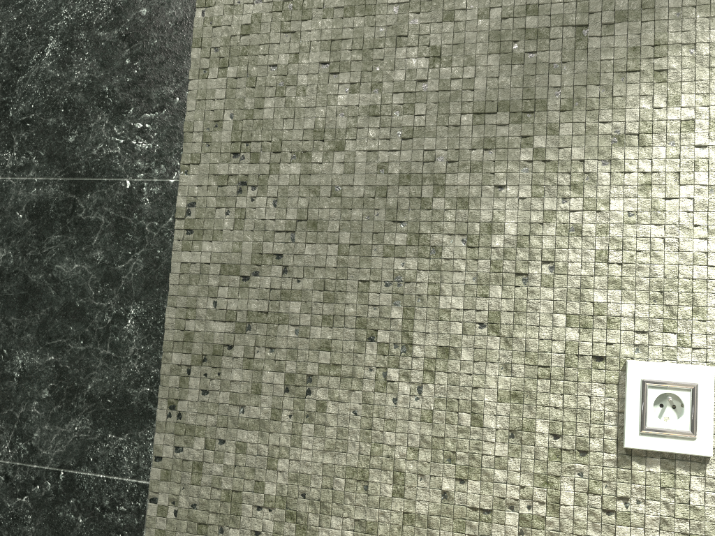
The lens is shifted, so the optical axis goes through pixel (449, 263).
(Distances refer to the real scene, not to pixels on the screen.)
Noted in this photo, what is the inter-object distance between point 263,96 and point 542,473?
0.81 metres

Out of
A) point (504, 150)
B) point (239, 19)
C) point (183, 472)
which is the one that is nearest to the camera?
point (504, 150)

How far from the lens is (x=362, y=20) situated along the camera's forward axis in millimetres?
1084

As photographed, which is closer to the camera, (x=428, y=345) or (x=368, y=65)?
(x=428, y=345)

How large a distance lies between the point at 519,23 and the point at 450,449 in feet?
2.32

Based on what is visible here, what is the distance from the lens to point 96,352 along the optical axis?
114cm

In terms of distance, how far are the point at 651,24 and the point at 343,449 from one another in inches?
33.4

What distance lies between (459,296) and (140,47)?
2.64 feet

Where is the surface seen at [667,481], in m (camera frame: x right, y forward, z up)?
(0.32, 0.89, -0.32)

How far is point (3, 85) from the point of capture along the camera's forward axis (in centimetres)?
126

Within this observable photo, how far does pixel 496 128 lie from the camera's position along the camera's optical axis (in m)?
1.01

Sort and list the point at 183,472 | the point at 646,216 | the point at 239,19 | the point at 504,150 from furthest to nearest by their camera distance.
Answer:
the point at 239,19
the point at 183,472
the point at 504,150
the point at 646,216

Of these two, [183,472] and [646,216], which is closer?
[646,216]

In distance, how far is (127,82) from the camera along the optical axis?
1189 mm

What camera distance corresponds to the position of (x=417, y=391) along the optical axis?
39.1 inches

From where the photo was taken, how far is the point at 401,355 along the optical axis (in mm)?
1006

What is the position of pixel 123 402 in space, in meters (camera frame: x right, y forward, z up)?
(-0.60, 1.11, -0.25)

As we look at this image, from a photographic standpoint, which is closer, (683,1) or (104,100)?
(683,1)

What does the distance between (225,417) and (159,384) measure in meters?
0.15

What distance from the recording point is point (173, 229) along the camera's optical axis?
1.13 metres

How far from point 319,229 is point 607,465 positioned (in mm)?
603

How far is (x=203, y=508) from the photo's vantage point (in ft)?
3.46

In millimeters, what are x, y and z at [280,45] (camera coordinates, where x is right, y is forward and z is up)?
(-308, 1117, 400)
